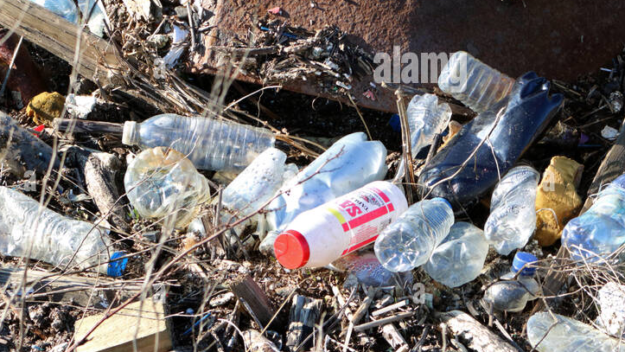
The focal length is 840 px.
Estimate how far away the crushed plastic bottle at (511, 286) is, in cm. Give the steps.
Edge pixels: (535, 256), (488, 312)
True size ~ 20.4 cm
Size in pixels = sqrt((535 - 488)**2 + (312 - 256)**2) = 73 px
Depth = focal length * true size / size in pixels = 840 * 20.4 / 73 = 234.7 cm
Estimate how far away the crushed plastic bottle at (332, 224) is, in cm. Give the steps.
Edge pixels: (275, 257), (404, 193)
True size ~ 40.4 cm
Size in pixels = sqrt((404 - 275)**2 + (257 - 193)**2) = 144 px
Depth = focal length * true size / size in pixels = 840 * 40.4 / 144 = 235.7 cm
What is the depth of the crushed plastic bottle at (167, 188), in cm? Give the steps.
Edge pixels: (125, 188), (209, 188)
True size ~ 26.0 cm
Size in pixels = 209 - 125 = 84 px
Depth = focal length * true size / size in pixels = 840 * 26.0 / 84 = 260.0 cm
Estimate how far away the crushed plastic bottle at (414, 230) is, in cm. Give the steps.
Edge pixels: (381, 265), (450, 205)
True size ~ 25.8 cm
Size in pixels = sqrt((450 - 381)**2 + (265 - 205)**2) = 91 px
Depth = focal length * true size / size in pixels = 840 * 25.8 / 91 = 238.2 cm
